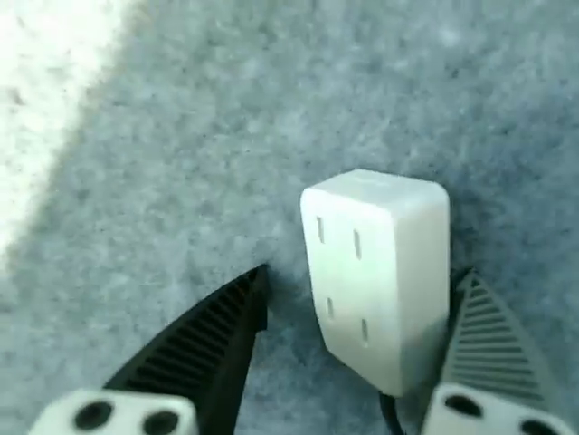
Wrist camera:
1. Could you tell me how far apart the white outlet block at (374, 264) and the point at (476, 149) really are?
1.5 in.
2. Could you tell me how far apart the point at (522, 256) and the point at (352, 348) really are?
2.0 in.
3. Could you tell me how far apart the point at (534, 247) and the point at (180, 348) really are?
3.6 in.
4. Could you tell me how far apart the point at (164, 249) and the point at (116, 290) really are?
0.8 in.
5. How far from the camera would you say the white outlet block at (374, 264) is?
3.3 in.
